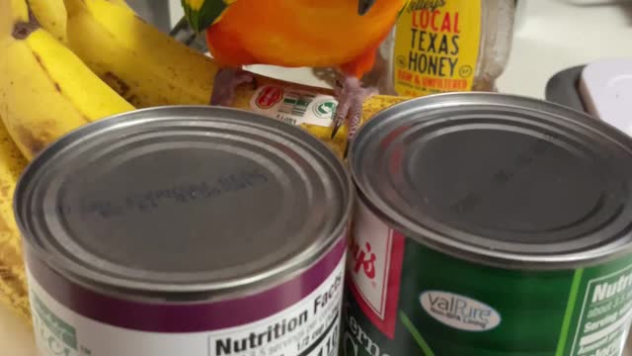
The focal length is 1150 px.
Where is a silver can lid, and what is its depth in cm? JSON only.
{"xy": [184, 201], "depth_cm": 27.0}
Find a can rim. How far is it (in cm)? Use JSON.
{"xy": [182, 289], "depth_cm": 24.2}
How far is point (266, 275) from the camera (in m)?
0.25
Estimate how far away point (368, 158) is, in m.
0.29
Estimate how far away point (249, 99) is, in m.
0.39
